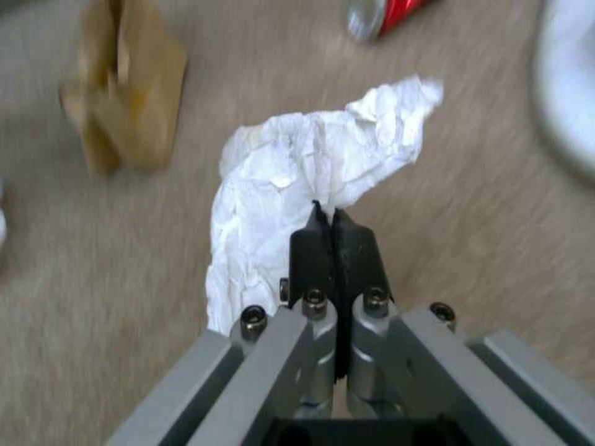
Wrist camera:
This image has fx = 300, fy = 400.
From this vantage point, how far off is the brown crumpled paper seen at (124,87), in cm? That's 24.2 centimeters.
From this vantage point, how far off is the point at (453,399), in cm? That's 6.4 centimeters.
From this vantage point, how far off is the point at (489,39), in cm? That's 27.5 centimeters.
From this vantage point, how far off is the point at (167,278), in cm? That's 21.2 centimeters.
